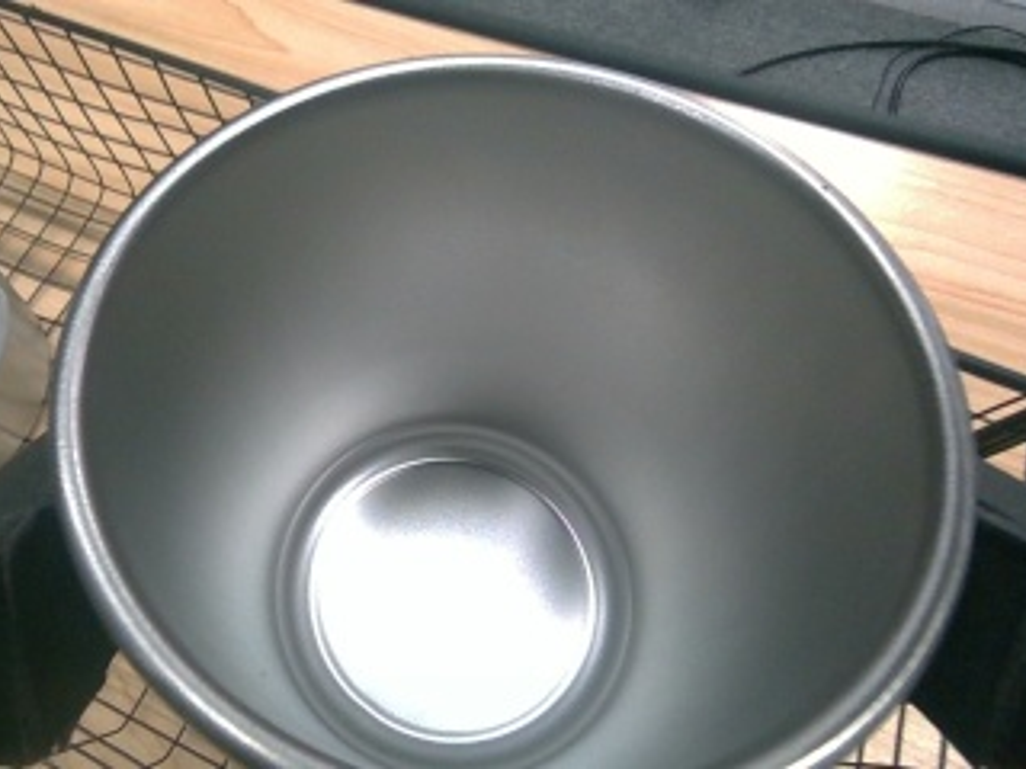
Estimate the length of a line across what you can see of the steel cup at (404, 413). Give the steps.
True size ≈ 8.5 cm
Endpoints: (56, 413), (963, 413)
Apparent size = 963 − 56 = 907 px
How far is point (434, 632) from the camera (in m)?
0.11
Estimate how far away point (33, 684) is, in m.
0.06
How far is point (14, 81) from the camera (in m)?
0.26
